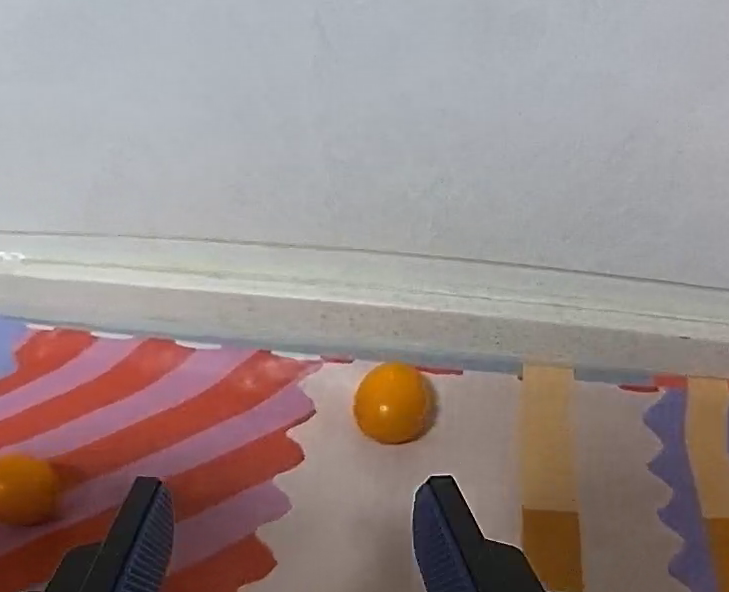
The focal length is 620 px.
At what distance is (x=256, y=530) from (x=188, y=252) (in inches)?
5.65

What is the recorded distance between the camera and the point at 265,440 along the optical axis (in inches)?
10.67

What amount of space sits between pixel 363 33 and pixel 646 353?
0.640ft

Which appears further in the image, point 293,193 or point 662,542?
point 293,193

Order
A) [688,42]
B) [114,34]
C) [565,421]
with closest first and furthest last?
[688,42] → [114,34] → [565,421]

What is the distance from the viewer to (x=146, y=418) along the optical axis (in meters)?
0.28

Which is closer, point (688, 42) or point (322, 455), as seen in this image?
point (688, 42)

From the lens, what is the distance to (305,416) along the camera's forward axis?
284 millimetres

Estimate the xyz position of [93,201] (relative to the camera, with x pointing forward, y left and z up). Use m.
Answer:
(0.292, 0.138, 0.050)

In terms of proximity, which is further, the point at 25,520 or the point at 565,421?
the point at 565,421

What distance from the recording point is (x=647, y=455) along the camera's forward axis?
26.2cm

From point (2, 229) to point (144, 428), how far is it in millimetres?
152

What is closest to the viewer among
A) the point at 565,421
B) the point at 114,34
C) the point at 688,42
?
the point at 688,42

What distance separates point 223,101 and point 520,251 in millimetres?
148

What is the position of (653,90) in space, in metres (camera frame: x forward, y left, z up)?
(0.224, -0.120, 0.084)

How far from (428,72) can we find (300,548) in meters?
0.20

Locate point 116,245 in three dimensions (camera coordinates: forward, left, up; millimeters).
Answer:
(306, 130, 28)

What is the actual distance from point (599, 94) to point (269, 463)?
0.21 metres

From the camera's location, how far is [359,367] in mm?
297

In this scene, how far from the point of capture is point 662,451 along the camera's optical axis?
26.4cm

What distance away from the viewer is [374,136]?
10.05 inches

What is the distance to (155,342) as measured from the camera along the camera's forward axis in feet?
1.01

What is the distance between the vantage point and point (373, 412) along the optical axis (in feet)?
0.86
